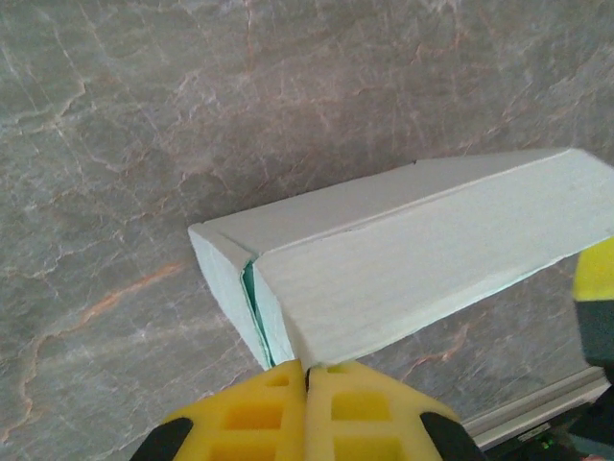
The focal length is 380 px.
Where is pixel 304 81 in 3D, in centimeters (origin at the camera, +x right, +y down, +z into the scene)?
(0.1, -8.3, 20.7)

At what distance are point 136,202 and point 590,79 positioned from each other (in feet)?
1.149

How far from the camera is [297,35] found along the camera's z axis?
0.200 meters

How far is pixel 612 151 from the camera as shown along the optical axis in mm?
334

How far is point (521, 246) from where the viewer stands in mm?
121

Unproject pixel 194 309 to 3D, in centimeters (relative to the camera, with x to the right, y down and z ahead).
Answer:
(-6.1, 4.4, 21.2)

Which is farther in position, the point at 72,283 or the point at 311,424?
the point at 72,283

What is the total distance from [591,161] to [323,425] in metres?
0.161

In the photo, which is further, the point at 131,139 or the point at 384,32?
the point at 384,32

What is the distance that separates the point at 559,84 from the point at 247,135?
251mm

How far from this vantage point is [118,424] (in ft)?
0.690

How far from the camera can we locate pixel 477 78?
10.03 inches

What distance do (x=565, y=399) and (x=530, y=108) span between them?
31.7 cm

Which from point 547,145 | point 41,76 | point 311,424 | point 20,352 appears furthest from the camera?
point 547,145

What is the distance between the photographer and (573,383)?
1.314 ft

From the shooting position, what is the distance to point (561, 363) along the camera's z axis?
0.382 metres

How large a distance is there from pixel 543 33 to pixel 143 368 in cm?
34.6

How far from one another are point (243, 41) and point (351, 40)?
0.208 feet

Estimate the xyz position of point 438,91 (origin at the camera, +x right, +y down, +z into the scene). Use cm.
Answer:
(8.9, -9.1, 24.5)

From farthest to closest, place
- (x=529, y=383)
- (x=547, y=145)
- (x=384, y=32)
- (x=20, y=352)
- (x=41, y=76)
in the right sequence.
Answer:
(x=529, y=383)
(x=547, y=145)
(x=384, y=32)
(x=20, y=352)
(x=41, y=76)

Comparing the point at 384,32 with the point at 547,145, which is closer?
the point at 384,32

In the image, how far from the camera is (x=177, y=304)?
208 mm

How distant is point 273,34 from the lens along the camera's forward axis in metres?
0.195
